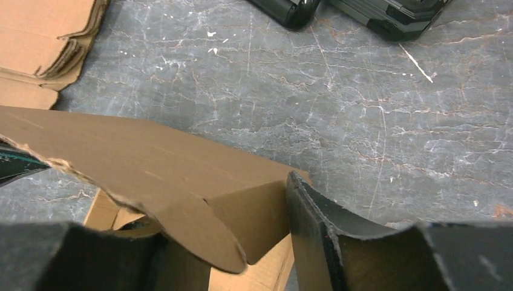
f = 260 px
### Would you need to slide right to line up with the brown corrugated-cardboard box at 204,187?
No

